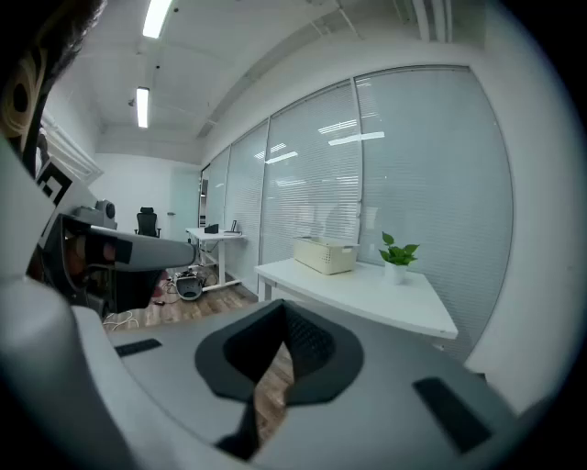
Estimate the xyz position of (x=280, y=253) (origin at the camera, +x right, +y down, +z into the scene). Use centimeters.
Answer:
(-10.3, 21.1, 144.7)

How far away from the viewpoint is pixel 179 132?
270.7 cm

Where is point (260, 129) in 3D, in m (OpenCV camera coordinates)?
(-0.420, -1.465, 1.667)

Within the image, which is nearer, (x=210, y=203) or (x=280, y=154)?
(x=280, y=154)

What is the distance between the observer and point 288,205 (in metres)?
1.358

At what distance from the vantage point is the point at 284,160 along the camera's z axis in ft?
4.520

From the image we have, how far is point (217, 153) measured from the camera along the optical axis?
2534 millimetres

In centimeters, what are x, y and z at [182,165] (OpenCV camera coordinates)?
(-288.3, -183.9, 297.6)

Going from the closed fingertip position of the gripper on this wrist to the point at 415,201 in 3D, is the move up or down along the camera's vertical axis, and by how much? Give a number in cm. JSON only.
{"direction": "up", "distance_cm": 25.6}

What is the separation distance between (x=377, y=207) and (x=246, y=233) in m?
1.570

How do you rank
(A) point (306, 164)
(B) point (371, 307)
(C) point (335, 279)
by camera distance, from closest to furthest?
(B) point (371, 307)
(C) point (335, 279)
(A) point (306, 164)

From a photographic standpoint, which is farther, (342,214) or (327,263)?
(342,214)

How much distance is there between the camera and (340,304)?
1.331 ft

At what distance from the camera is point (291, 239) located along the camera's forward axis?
134.5 centimetres

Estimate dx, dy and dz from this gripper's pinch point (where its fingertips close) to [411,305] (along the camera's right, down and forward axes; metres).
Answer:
(0.434, 0.198, 0.257)

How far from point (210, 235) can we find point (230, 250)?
1.975ft

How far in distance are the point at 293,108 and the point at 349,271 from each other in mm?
1775

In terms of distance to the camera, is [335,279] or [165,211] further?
[165,211]

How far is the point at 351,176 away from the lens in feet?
3.125

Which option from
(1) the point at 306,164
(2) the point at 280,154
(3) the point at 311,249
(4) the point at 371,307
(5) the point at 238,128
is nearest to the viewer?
(4) the point at 371,307

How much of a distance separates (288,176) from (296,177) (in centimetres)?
11.2

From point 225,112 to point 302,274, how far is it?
152.56 inches

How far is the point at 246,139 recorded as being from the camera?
1.886m

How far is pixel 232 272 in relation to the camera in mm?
2177

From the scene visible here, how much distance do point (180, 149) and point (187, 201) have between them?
149.8cm

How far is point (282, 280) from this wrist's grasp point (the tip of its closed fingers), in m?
0.474

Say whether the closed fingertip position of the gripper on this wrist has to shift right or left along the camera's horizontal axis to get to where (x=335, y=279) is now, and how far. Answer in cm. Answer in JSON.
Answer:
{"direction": "right", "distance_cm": 21.0}
